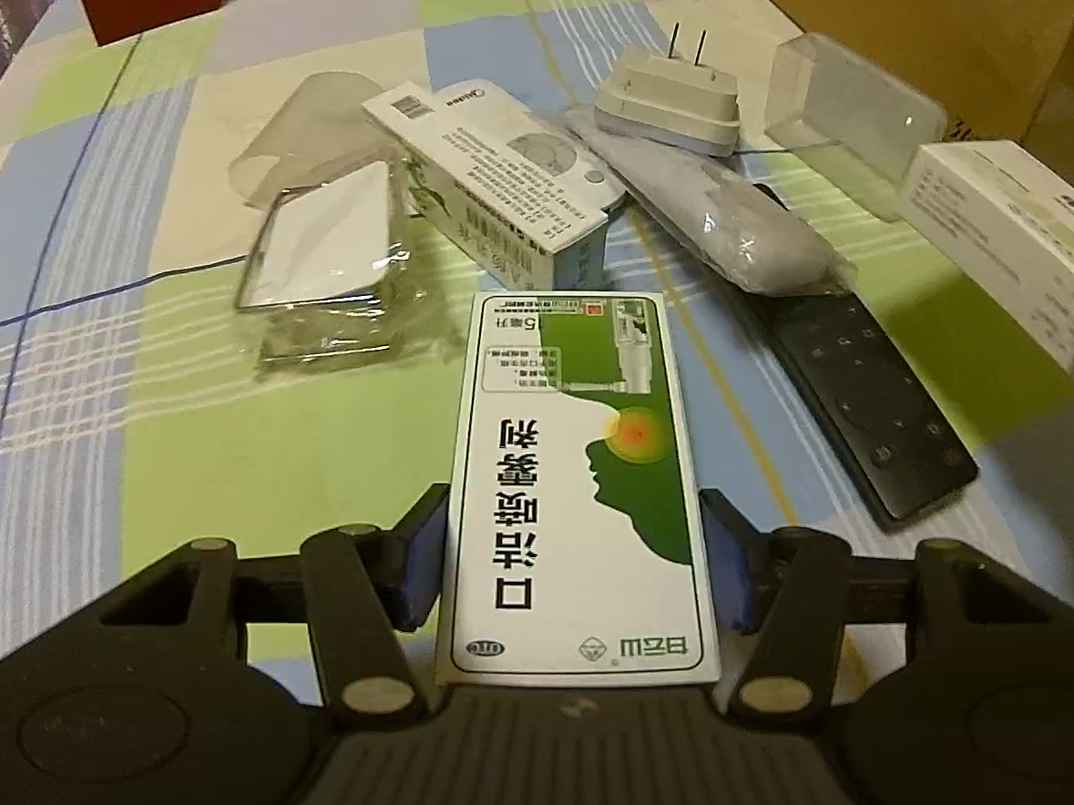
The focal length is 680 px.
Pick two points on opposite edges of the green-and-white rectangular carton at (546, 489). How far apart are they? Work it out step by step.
True size ≈ 5.2 cm
Edges: (453, 489), (695, 489)
Size in the image = 695 - 453 = 242 px
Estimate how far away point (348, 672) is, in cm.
6.4
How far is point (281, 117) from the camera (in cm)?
27.8
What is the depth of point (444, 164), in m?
0.24
